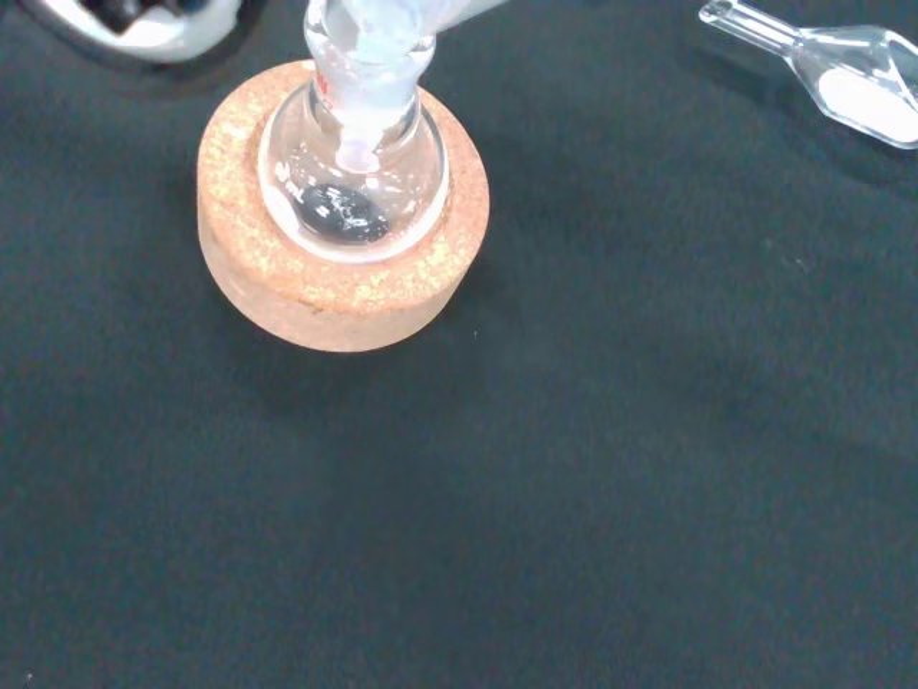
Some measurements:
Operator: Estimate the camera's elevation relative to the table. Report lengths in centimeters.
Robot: The camera is 23.4 cm above the table.
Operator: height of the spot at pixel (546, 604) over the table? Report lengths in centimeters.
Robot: Relative to the table, the height of the spot at pixel (546, 604) is 0.0 cm.
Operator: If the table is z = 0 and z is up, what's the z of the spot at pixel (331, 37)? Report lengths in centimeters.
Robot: Relative to the table, the height of the spot at pixel (331, 37) is 9.0 cm.
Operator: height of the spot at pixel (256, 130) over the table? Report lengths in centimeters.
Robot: The spot at pixel (256, 130) is 3.2 cm above the table.
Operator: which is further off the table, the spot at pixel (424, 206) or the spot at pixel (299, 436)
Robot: The one that's higher is the spot at pixel (424, 206).
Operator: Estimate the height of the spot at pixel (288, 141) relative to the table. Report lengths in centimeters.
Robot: Relative to the table, the height of the spot at pixel (288, 141) is 4.2 cm.
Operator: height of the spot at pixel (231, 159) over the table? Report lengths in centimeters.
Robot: Measured up from the table, the spot at pixel (231, 159) is at 3.0 cm.
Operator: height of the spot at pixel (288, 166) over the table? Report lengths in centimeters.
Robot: Relative to the table, the height of the spot at pixel (288, 166) is 4.0 cm.
